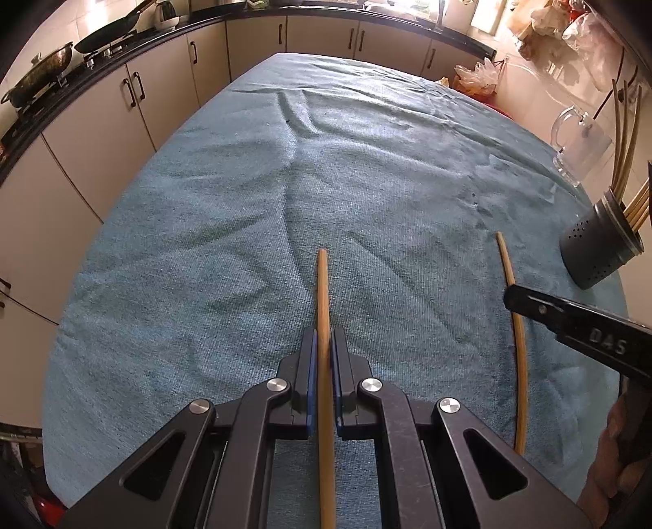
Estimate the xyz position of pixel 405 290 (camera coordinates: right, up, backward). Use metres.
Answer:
(0.049, -0.012, -0.146)

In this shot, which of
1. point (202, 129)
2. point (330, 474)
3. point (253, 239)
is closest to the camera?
point (330, 474)

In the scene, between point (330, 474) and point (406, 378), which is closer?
point (330, 474)

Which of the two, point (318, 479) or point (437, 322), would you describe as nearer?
point (318, 479)

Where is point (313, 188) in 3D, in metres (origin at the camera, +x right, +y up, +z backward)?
(-0.007, 0.059, -0.174)

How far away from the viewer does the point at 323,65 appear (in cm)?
31.5

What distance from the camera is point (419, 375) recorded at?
0.404 feet

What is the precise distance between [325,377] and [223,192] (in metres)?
0.14

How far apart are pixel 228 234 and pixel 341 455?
144mm

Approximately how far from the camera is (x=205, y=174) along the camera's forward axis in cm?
17.2

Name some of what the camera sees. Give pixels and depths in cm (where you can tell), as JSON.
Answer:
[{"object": "clear glass jug", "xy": [579, 146]}, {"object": "tabletop", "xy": [204, 228], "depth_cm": 15.0}, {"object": "dark grey cylindrical holder", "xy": [599, 248]}]

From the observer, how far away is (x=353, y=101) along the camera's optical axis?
0.25 meters

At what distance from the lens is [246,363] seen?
117mm

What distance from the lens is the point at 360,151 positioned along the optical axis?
7.89 inches

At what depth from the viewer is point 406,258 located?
15.6 centimetres

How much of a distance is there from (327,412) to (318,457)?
0.03 m

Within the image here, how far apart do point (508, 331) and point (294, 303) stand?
15.0cm

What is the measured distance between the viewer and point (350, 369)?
3.43 inches
